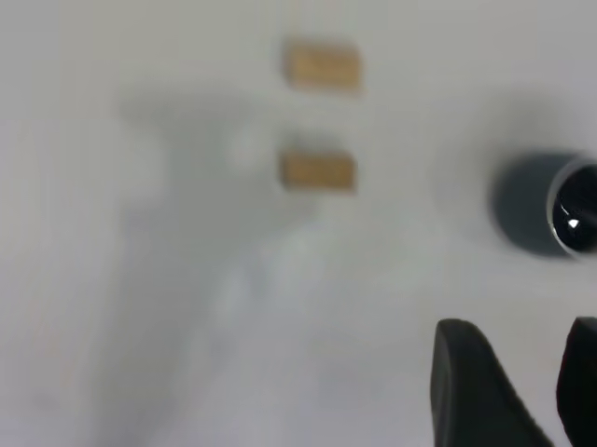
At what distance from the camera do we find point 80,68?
1.558 feet

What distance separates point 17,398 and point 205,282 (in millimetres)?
189

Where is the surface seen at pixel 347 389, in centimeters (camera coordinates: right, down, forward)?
(4.0, 15.0, 53.8)

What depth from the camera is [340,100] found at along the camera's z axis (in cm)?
50.8

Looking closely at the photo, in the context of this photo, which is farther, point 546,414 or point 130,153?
point 546,414

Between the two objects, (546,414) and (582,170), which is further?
(546,414)

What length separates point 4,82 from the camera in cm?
46.8

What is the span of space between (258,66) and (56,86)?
0.549 ft

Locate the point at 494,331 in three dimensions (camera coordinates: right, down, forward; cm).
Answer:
(18.2, 9.7, 55.2)

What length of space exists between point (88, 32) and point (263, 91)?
149 mm

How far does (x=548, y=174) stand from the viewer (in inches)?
21.25

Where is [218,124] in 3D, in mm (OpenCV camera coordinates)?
(-75, -92, 496)

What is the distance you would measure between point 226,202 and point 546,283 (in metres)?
0.314

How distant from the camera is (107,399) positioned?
0.511 meters

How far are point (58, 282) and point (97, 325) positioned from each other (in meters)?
0.050

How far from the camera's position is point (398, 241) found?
1.741 feet

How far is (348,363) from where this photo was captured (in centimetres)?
53.6

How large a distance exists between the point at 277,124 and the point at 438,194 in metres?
0.162

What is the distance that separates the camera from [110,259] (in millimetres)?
498

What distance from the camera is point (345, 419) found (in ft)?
1.774
